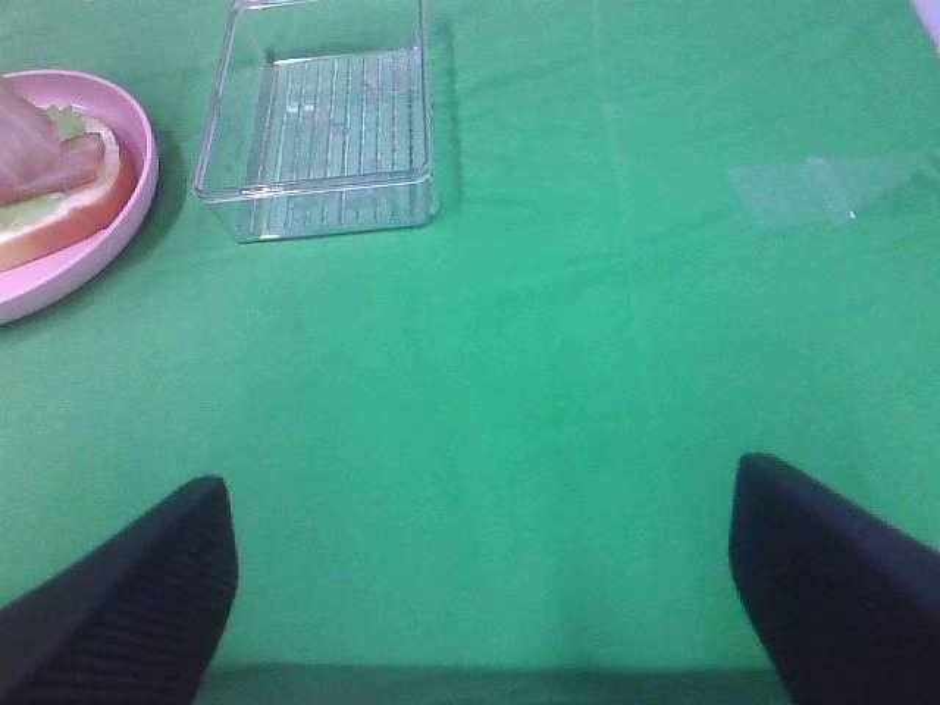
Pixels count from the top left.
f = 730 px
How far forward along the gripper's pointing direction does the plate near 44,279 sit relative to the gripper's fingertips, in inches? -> 11.2 in.
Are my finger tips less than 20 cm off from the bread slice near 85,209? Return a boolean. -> False
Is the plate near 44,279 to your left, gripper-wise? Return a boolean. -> True
